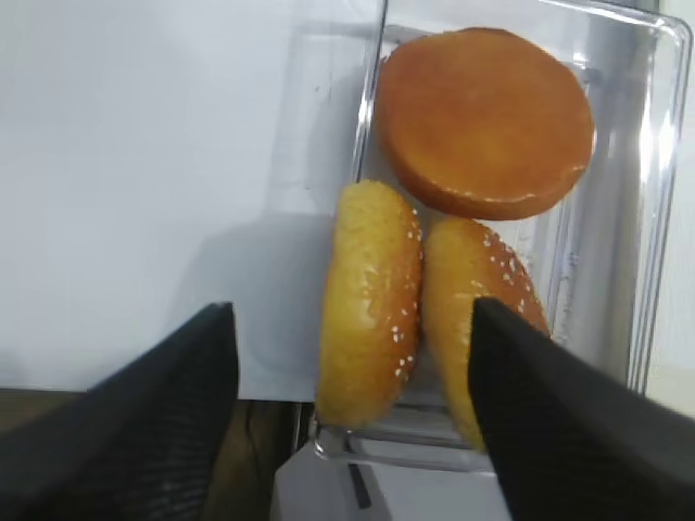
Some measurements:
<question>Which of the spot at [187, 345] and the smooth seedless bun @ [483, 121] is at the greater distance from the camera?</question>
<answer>The smooth seedless bun @ [483, 121], I'd say.</answer>
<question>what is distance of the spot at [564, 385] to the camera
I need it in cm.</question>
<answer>It's about 8.1 cm away.</answer>
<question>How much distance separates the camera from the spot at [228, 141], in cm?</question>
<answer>25.0 cm, roughly.</answer>
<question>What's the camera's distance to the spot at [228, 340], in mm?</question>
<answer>Somewhere near 112 mm.</answer>
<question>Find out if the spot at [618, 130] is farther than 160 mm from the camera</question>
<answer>Yes.</answer>
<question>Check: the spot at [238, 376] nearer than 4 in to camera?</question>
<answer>No.</answer>
